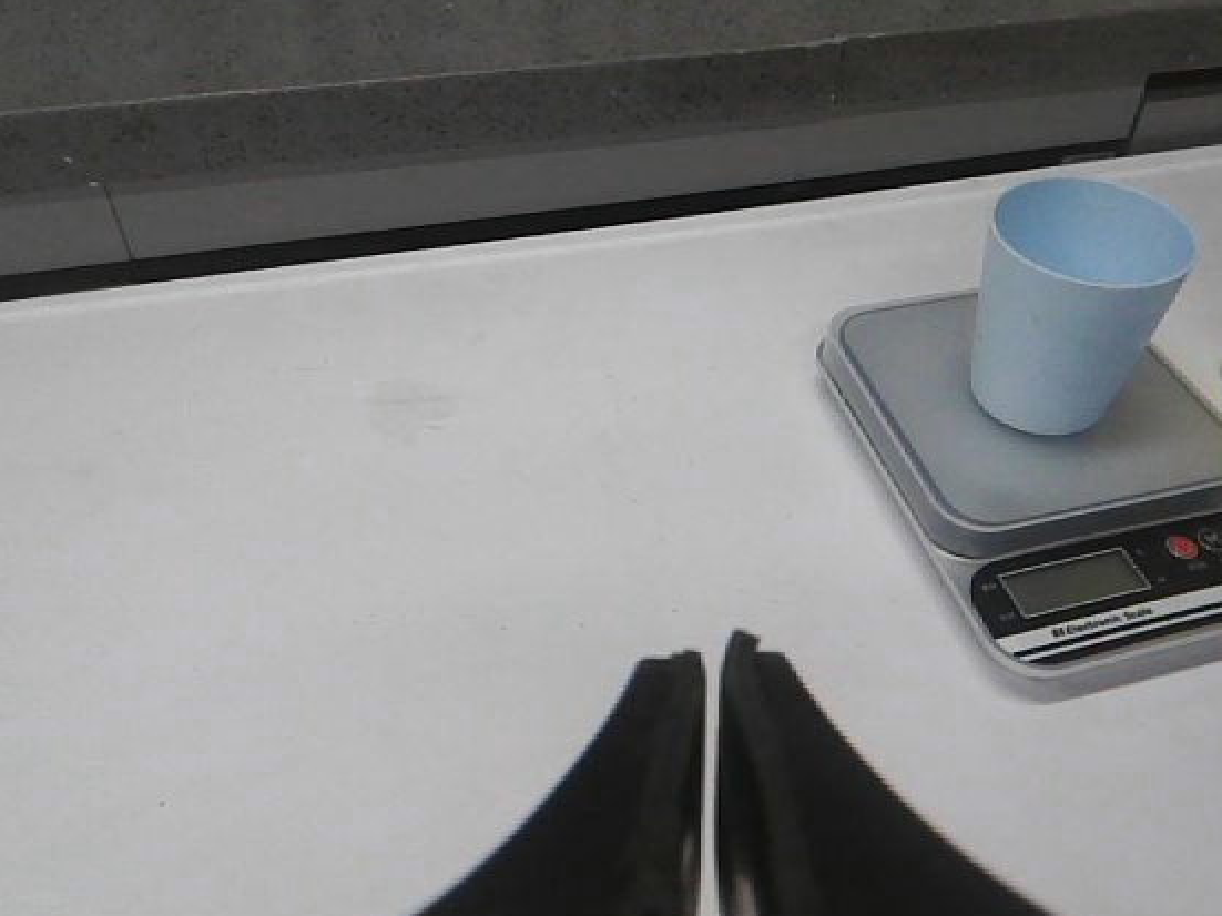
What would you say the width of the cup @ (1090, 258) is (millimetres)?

about 63 millimetres

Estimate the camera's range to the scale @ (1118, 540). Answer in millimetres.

about 430 millimetres

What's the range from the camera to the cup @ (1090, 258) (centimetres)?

about 44.3 centimetres

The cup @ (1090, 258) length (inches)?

about 3.9 inches

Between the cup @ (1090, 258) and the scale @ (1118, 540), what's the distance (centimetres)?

about 11.4 centimetres

